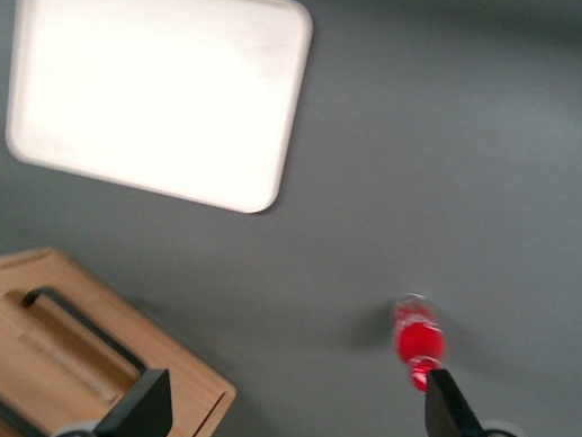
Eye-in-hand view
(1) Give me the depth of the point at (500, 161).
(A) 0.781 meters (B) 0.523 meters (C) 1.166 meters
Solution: B
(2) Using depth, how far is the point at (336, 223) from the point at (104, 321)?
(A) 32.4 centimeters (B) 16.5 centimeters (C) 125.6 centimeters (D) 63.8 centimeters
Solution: A
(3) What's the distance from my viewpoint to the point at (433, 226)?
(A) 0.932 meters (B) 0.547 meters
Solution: B
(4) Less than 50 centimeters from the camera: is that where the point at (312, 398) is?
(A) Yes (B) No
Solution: B
